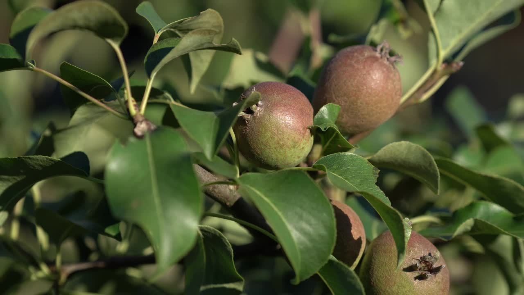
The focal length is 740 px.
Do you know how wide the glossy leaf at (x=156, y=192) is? 4.8 centimeters or so.
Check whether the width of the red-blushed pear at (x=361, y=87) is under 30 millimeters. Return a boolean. false
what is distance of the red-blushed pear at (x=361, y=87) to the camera I'd say 36.7 centimeters.
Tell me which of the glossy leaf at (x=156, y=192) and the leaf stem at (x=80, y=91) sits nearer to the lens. The closer one is the glossy leaf.
